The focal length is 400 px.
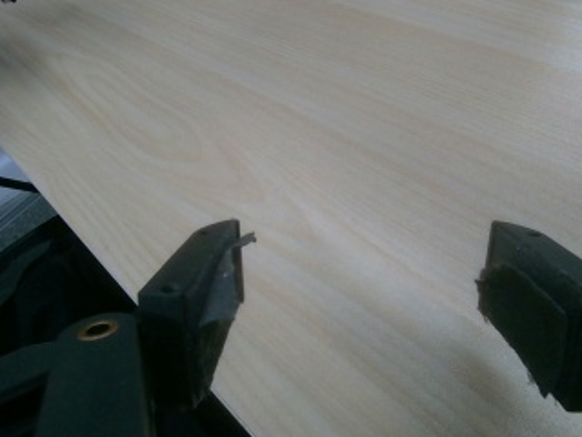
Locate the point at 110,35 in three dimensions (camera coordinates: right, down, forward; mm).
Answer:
(-124, -126, 282)

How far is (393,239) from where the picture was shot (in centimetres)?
14.1

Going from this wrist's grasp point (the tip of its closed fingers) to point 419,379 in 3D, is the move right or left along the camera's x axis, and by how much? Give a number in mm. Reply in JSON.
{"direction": "right", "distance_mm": 19}

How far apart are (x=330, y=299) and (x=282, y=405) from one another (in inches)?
1.44

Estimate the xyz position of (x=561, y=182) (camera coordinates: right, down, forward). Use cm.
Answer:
(9.8, -1.3, 13.4)

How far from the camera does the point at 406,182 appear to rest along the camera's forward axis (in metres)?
0.15

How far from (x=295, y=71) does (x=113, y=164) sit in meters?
0.10

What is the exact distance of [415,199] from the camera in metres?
0.15

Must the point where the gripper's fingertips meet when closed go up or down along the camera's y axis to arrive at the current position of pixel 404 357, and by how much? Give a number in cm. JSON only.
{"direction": "down", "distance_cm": 3.7}

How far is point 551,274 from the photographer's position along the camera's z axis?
6.9 centimetres

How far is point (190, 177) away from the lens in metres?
0.19

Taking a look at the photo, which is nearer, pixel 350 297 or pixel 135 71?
pixel 350 297

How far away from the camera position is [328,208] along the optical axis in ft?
0.51

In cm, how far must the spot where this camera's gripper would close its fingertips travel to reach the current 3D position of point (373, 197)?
4.7

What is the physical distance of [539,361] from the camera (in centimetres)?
7.3

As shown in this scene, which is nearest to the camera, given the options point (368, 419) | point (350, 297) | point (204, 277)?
point (204, 277)

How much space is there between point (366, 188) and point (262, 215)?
4.4 cm

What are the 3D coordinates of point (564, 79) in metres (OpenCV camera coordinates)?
(0.117, -0.060, 0.158)

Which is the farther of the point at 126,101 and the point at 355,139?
the point at 126,101

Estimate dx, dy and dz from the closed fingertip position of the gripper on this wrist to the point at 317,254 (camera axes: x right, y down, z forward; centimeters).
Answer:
(-0.9, 0.7, 3.6)

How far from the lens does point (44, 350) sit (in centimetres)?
6.7

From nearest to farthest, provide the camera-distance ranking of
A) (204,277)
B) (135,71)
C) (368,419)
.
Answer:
(204,277), (368,419), (135,71)

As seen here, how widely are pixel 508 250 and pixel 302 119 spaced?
0.12 meters

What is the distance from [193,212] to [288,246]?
49 mm

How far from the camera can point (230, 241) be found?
9.1 centimetres

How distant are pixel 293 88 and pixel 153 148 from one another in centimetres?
7.7
